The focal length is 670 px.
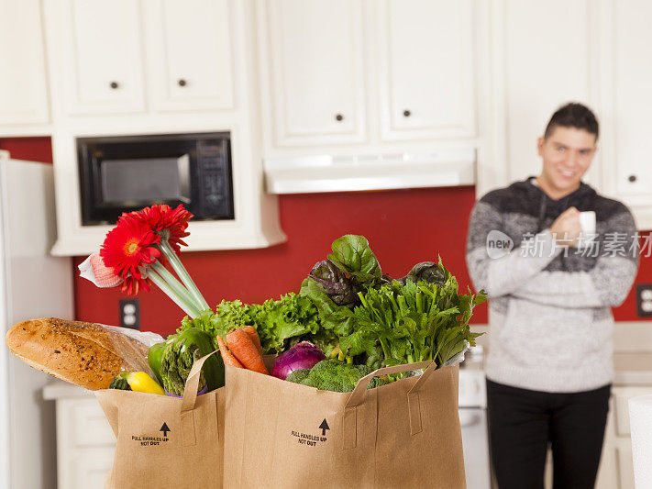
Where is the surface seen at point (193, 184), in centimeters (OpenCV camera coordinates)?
(-47, -21, 241)

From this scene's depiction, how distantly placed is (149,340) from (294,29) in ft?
6.05

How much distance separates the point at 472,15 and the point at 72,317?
1.98 m

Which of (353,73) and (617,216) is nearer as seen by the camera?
(617,216)

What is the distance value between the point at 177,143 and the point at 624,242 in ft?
4.97

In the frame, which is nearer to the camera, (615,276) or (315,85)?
(615,276)

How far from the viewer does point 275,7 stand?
8.08ft

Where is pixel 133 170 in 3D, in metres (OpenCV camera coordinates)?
(-0.70, -0.27, 2.42)

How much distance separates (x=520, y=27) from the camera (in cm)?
238

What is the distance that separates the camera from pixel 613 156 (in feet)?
7.72

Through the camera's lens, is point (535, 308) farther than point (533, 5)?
No

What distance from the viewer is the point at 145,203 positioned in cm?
245

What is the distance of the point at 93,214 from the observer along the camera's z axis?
2447 mm

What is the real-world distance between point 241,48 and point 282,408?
6.26 ft

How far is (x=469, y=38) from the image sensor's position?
2.40m

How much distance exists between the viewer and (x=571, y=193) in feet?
7.04

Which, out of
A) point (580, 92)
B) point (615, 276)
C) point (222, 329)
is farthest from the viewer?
point (580, 92)

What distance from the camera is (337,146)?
8.13ft

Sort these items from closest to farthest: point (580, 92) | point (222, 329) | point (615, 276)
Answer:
1. point (222, 329)
2. point (615, 276)
3. point (580, 92)

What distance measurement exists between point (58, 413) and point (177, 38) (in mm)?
1384

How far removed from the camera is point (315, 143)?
8.12 ft

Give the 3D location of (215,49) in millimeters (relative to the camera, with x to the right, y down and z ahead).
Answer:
(-393, -692, 2377)

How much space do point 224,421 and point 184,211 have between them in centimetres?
26
